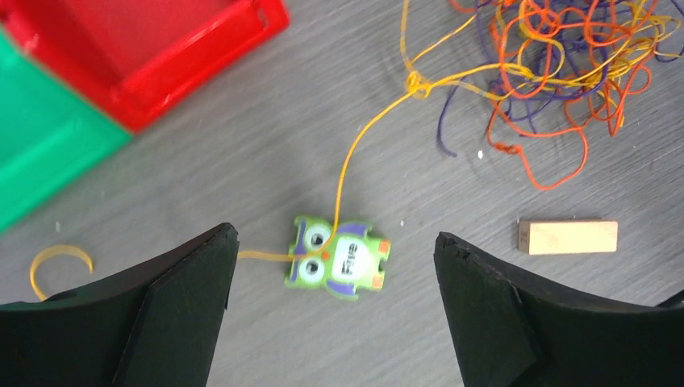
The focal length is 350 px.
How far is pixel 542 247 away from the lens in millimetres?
265

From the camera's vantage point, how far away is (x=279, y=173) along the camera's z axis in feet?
0.823

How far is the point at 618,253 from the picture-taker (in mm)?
289

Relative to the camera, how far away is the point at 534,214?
10.92 inches

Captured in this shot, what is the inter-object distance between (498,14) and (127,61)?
0.267 metres

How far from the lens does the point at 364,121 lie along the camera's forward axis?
25.5cm

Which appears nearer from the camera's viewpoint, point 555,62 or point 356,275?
point 356,275

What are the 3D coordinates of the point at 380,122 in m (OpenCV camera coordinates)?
(0.028, -0.053, 0.257)

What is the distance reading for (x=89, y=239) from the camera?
238mm

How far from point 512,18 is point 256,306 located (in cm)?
29.0

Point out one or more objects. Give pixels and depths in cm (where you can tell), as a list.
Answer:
- green owl toy (339, 258): 24.2 cm
- yellow strand (355, 145)

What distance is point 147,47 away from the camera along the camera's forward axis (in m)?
0.231

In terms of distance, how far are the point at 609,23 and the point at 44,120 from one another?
0.405 m

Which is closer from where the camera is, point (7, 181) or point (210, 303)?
point (210, 303)

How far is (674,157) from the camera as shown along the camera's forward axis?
0.289 metres

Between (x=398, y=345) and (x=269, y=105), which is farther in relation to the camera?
(x=398, y=345)

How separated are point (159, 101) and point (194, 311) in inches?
5.85

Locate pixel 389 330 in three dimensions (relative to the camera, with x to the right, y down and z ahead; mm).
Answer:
(37, 106, 270)
